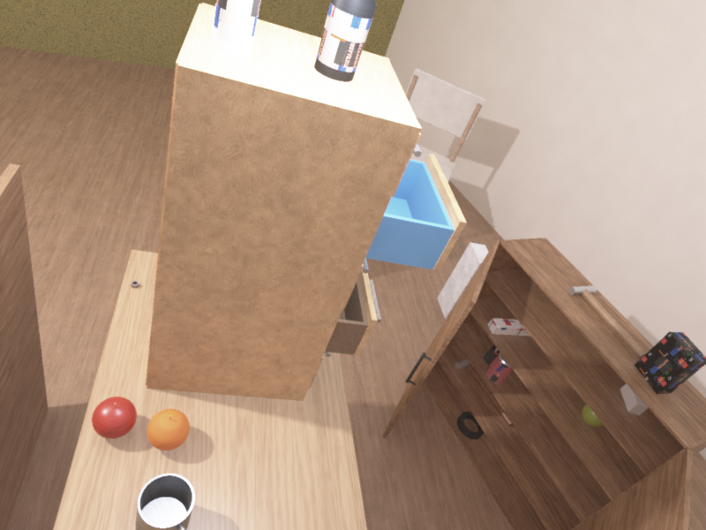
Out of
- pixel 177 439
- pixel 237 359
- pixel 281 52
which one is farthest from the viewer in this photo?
pixel 237 359

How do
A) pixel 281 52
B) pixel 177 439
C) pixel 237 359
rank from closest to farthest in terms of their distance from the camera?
pixel 281 52, pixel 177 439, pixel 237 359

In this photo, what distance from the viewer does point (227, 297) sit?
32.70 inches

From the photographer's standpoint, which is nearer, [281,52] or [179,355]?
[281,52]

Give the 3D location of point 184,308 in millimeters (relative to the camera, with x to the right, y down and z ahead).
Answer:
(-283, 73, 837)

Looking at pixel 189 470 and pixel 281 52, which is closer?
pixel 281 52

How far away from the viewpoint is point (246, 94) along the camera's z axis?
61.0cm

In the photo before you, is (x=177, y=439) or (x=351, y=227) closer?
(x=351, y=227)

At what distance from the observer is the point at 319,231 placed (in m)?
0.762

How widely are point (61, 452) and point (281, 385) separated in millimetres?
963

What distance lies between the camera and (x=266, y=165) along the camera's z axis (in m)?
0.677

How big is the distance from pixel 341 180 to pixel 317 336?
1.105 ft

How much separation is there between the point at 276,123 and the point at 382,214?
0.211 m

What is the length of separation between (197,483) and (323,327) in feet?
1.128

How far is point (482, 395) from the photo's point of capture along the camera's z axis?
79.97 inches

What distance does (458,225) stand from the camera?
813 mm

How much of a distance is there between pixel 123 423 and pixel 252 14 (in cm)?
67.6

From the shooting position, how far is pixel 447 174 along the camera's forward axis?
2.779 meters

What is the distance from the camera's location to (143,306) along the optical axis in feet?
3.636

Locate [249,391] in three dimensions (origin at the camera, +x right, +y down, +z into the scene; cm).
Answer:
(-21.0, 25.6, 101.2)

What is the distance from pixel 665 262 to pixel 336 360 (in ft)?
6.869

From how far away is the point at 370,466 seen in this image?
5.955 feet

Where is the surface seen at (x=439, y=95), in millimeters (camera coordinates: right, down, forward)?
(479, -932, 2759)
